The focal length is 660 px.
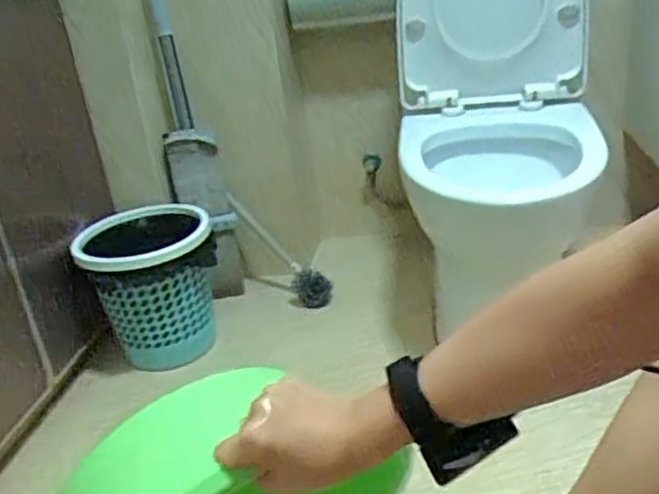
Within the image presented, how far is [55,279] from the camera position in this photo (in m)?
1.139

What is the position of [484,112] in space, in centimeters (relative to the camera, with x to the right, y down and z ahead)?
(30.0, -26.1, 128.3)

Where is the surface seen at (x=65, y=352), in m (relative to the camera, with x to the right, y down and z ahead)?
(-0.481, 0.192, 1.204)

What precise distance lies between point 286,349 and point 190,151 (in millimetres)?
470

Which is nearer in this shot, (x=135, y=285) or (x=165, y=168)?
(x=135, y=285)

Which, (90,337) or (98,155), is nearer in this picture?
(90,337)

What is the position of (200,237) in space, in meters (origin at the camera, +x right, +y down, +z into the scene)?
(-0.243, -0.017, 1.242)

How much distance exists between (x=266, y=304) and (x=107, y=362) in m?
0.348

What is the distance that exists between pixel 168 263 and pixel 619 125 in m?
0.968

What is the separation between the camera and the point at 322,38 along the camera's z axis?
4.651 feet

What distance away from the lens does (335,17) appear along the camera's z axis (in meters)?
1.411

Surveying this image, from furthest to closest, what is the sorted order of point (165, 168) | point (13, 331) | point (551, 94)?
point (165, 168)
point (551, 94)
point (13, 331)

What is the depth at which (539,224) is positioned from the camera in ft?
3.995

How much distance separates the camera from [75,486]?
0.531m

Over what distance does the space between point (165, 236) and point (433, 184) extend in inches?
23.16

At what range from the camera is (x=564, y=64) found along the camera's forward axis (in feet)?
4.086

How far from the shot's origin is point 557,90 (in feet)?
4.148

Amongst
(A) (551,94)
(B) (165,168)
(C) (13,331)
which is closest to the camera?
(C) (13,331)

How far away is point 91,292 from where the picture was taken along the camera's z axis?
1.176 metres

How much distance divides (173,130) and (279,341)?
49.0cm

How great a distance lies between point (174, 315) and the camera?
1258mm

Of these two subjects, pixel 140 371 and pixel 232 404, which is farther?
pixel 140 371

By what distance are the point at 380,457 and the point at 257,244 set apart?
1.023 m
